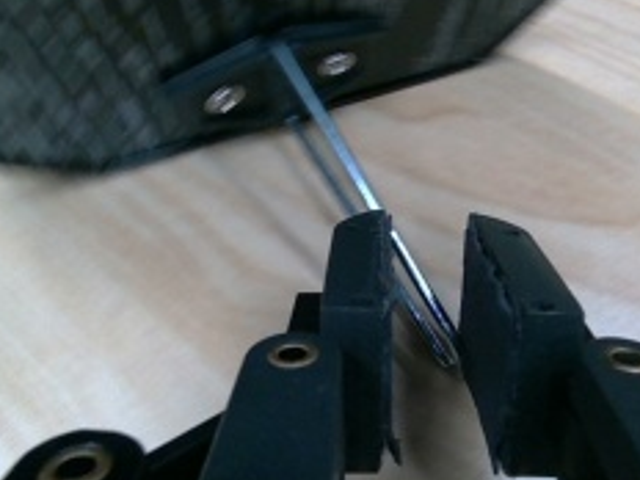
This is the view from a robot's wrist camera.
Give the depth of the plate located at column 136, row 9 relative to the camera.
9.7 centimeters.
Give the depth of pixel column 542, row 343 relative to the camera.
7.0 centimeters.
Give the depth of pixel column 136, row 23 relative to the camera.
9.9 centimeters.
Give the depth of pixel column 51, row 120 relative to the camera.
11.2 centimeters.
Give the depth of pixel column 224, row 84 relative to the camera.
12.0 centimeters.
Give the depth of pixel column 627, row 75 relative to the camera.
14.9 centimeters.
